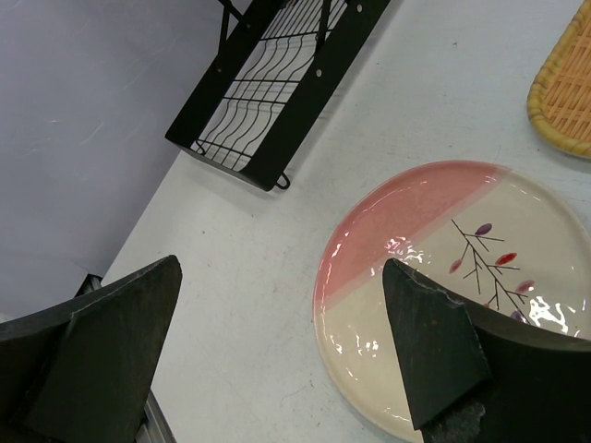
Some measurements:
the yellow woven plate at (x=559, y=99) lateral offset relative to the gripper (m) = 0.20 right
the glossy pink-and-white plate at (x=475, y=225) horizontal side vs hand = right
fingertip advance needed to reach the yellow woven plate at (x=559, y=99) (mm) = 165
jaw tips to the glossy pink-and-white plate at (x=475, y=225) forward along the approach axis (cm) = 9
